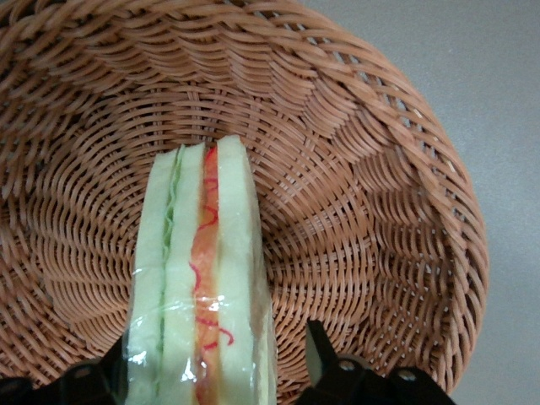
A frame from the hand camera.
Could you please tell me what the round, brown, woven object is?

A wicker basket.

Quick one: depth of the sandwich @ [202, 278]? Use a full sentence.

The depth of the sandwich @ [202, 278] is 12.2 cm.

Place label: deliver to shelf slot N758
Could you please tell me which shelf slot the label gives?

The label gives shelf slot N758.

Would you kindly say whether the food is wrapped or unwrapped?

It is wrapped in clear plastic.

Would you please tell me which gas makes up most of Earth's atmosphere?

Nitrogen.

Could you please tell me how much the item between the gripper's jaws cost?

Sorry, I can't tell.

